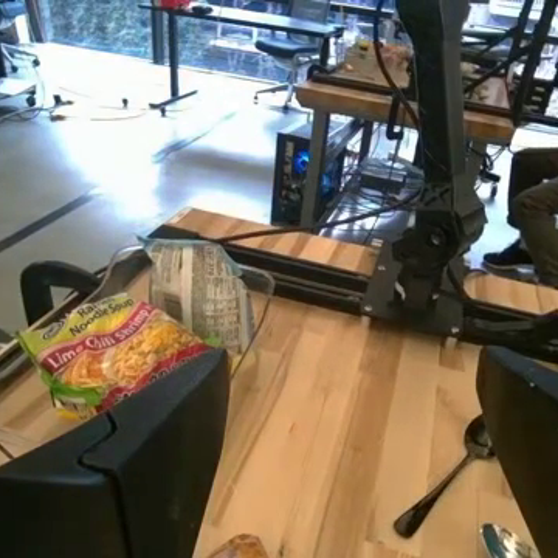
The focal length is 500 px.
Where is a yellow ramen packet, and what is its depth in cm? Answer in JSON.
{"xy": [104, 351], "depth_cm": 40.6}
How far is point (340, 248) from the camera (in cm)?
78.5
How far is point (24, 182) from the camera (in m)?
2.891
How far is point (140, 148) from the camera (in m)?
3.560
